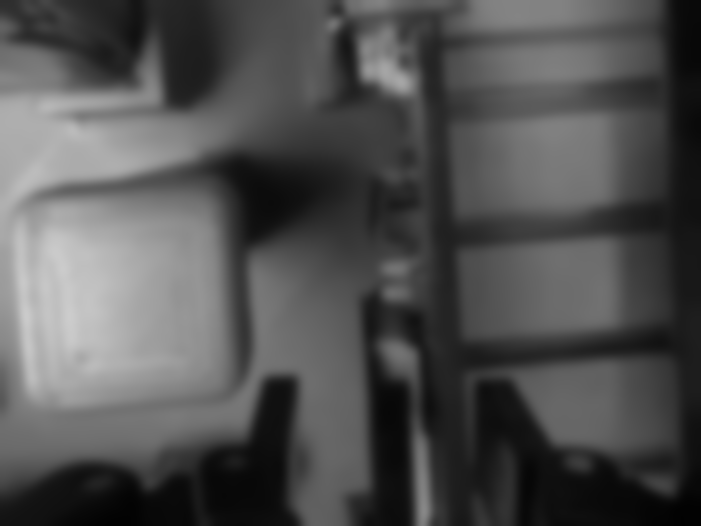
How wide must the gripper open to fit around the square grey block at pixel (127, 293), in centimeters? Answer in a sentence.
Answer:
A grasp on the square grey block at pixel (127, 293) requires a jaw opening of about 2.9 cm.
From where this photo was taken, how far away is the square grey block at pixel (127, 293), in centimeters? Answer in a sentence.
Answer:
The square grey block at pixel (127, 293) lies at roughly 10.0 cm from the camera.
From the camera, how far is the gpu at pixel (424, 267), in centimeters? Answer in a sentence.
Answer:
The gpu at pixel (424, 267) has a depth from the camera of 16.3 cm.
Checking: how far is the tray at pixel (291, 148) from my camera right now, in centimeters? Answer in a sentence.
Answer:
The distance between the lens and the tray at pixel (291, 148) is 24.3 cm.
